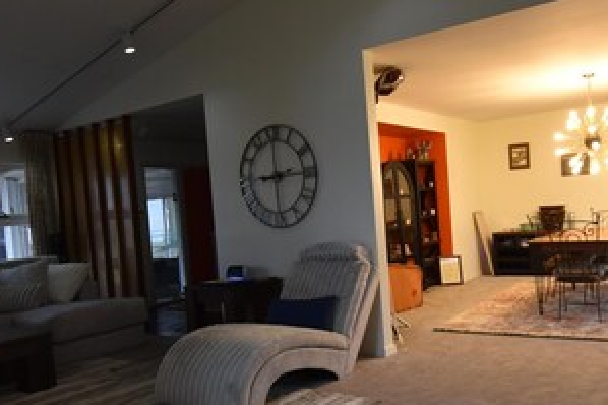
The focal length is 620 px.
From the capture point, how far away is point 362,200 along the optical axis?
4796mm

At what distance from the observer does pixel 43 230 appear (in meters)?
7.22

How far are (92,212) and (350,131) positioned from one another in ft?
11.5

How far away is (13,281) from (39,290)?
0.89 ft

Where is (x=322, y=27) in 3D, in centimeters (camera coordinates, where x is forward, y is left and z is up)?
(498, -15, 136)

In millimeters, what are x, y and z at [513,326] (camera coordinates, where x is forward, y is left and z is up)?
(5182, -1793, -1064)

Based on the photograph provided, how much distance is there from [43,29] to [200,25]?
1.30m

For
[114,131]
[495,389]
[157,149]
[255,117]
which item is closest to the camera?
[495,389]

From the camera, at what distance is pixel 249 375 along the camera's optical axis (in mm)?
3436

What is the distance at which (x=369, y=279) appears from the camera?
4.50m

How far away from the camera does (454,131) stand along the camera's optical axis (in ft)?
28.0

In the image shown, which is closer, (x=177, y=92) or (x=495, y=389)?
(x=495, y=389)

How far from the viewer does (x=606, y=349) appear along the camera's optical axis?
169 inches

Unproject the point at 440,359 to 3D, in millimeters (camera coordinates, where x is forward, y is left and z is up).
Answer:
(4433, -997, -1145)

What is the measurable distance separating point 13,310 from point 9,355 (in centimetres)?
144

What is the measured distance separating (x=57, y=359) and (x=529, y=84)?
516cm

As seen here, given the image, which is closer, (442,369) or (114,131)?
(442,369)

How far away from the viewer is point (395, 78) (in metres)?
5.37

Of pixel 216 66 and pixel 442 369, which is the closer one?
pixel 442 369

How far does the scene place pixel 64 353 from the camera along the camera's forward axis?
5164mm

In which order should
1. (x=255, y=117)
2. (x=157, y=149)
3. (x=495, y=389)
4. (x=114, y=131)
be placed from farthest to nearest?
1. (x=157, y=149)
2. (x=114, y=131)
3. (x=255, y=117)
4. (x=495, y=389)

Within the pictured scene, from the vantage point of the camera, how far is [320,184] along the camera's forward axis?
5023mm

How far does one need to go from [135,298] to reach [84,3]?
267cm
